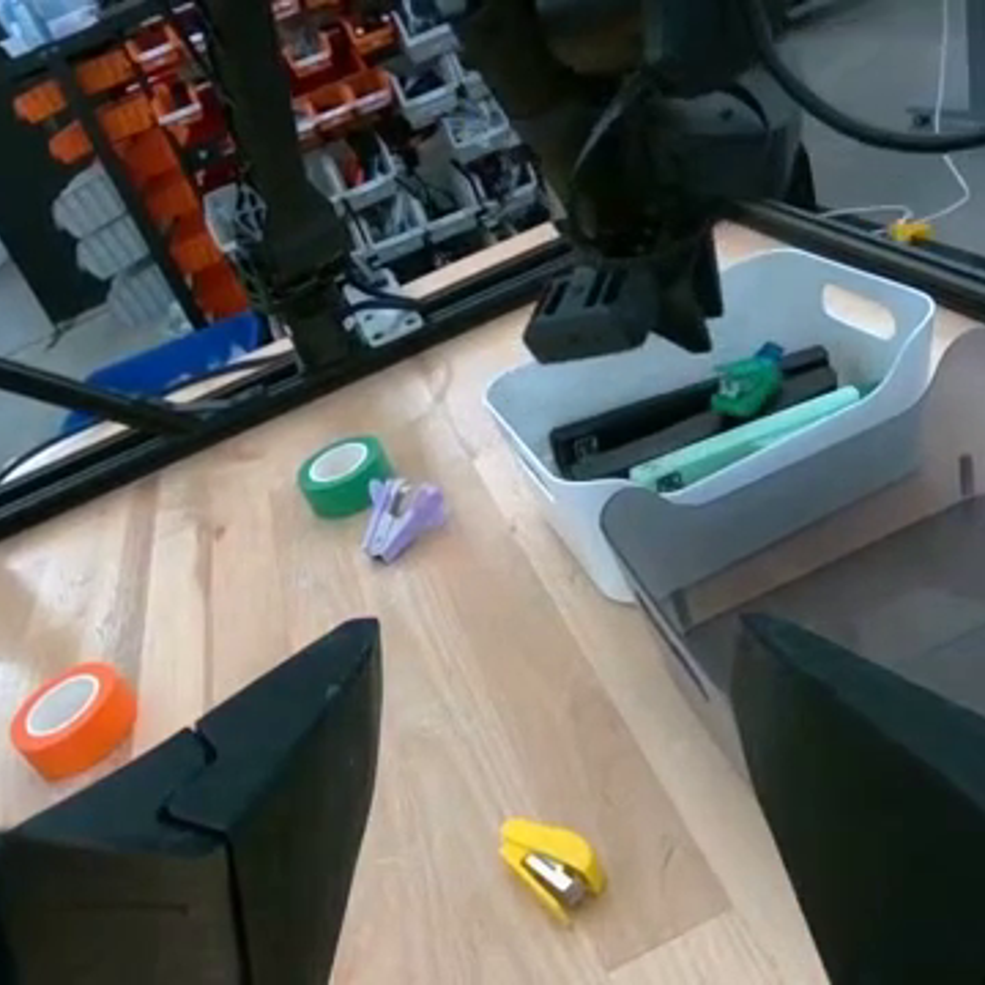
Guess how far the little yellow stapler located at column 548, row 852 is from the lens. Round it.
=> 31 cm
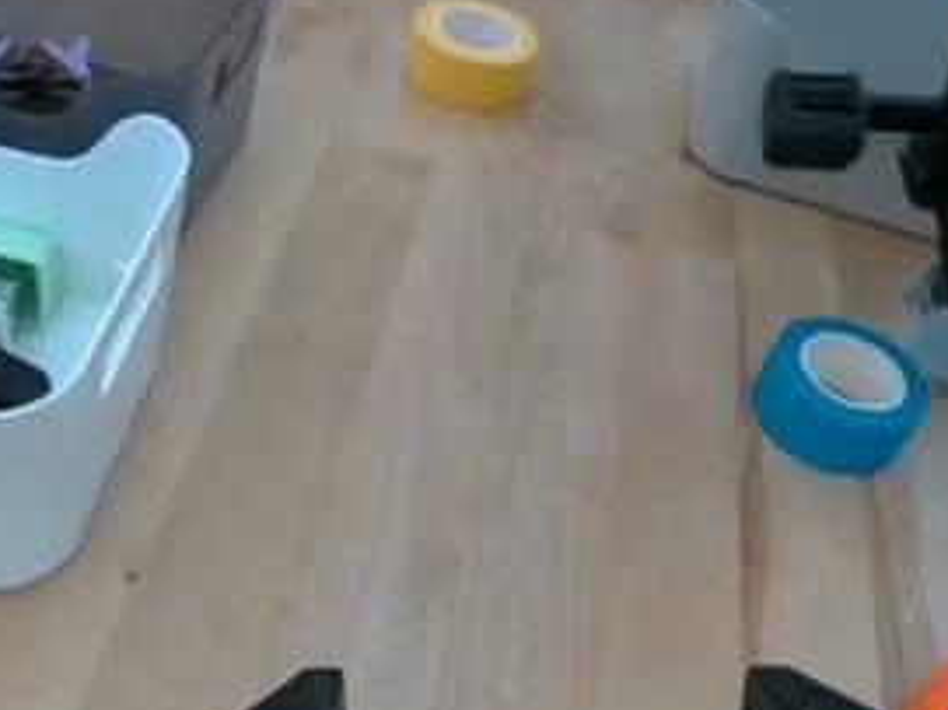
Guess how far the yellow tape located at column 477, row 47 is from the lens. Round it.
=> 55 cm
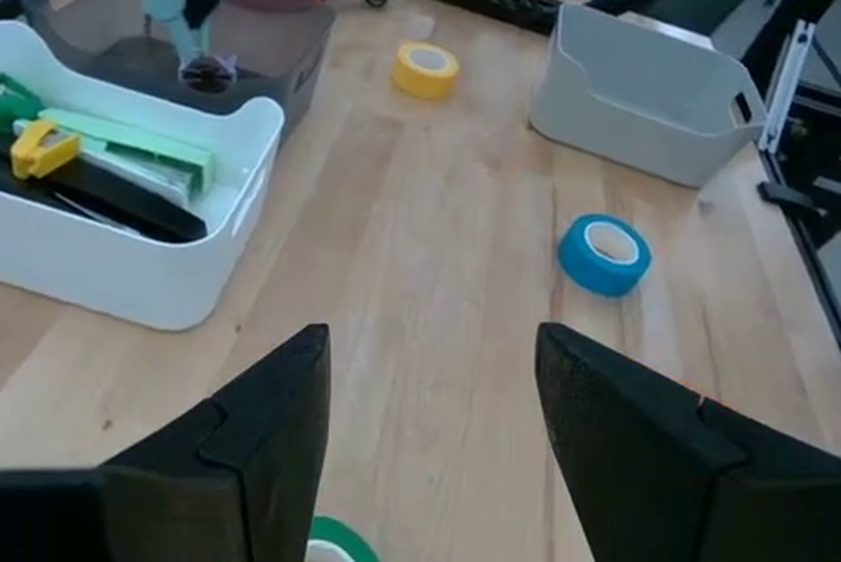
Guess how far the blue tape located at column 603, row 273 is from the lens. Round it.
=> 42 cm
